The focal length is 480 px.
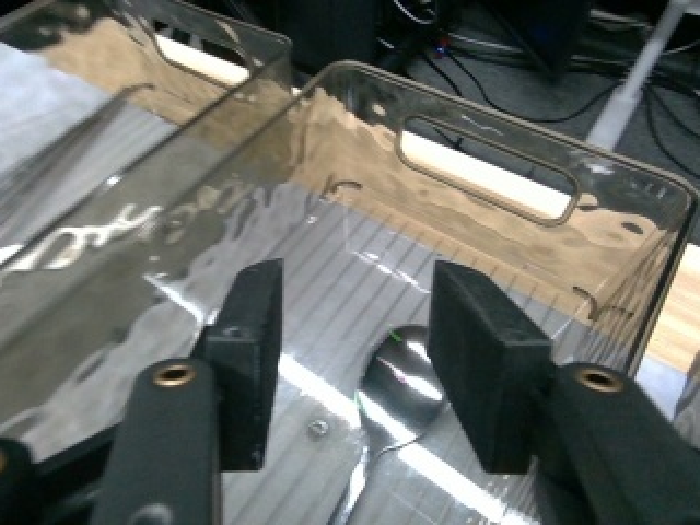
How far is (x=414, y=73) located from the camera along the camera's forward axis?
1.462 meters

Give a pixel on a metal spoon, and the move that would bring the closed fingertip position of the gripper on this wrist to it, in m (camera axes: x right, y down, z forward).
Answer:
[405,379], offset (0.023, 0.041, 0.081)

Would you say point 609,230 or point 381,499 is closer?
point 381,499

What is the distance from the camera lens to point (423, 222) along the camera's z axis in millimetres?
256

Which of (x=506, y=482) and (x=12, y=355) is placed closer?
(x=12, y=355)

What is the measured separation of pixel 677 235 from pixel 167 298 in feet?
0.620

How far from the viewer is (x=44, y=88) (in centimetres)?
27.8

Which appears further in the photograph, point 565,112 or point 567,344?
point 565,112

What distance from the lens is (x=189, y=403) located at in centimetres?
6.1

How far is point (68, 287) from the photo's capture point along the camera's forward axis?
0.490 ft

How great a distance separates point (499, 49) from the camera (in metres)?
1.483

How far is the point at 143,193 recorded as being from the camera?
187 millimetres

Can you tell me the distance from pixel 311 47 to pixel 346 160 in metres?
1.195

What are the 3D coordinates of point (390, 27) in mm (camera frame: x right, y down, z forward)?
(109, -650, 1324)

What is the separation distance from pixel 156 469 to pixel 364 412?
0.512ft

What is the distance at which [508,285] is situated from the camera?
23.8 cm

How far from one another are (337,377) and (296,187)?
9.7cm

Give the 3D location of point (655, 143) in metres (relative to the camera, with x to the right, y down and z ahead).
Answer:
(0.783, -0.308, 1.290)
